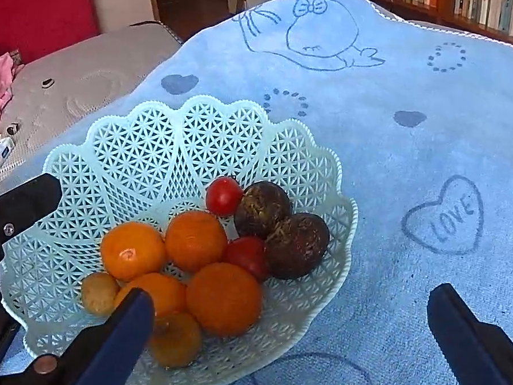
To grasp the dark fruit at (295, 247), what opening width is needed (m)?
Around 0.034m across.
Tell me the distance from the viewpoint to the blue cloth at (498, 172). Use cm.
Its depth is about 26.5cm.
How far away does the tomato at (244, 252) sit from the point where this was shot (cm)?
19.9cm from the camera.
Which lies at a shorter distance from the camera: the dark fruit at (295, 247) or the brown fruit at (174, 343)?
The brown fruit, I think.
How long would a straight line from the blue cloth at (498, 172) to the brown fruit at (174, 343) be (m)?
approx 0.275m
